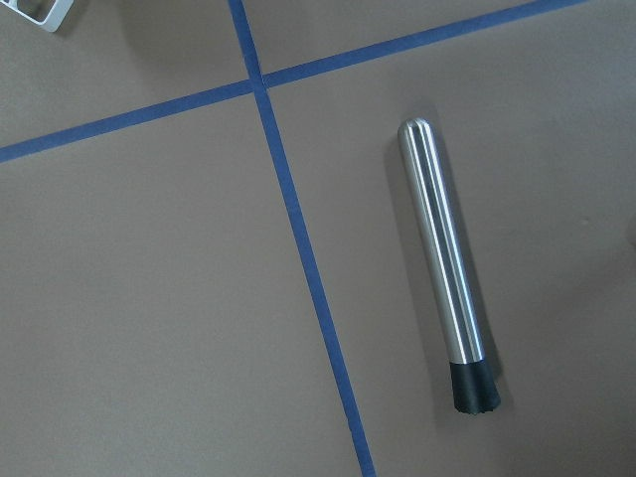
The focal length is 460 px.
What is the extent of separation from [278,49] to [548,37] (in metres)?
0.20

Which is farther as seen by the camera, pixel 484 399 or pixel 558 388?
pixel 558 388

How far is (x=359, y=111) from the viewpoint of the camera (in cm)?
33.3

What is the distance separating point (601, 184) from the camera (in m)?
0.34

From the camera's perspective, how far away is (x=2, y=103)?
0.33 meters

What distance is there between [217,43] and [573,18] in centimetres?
25.9

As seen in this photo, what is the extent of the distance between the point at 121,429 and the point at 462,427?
0.25 m

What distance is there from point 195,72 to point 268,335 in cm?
19.6

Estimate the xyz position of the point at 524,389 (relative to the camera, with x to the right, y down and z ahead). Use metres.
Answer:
(0.154, 0.111, 0.347)

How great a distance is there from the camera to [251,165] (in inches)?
13.10

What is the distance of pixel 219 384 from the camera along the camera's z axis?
0.34 metres

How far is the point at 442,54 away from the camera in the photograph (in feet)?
1.09

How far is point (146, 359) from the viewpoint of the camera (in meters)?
0.34

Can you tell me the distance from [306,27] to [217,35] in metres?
0.06

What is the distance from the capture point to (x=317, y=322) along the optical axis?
0.34m

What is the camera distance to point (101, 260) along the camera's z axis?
33.3cm

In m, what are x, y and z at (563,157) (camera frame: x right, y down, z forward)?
(0.180, -0.062, 0.339)

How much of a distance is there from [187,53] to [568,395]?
1.237 feet

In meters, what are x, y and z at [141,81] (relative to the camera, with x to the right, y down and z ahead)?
(-0.125, -0.113, 0.328)
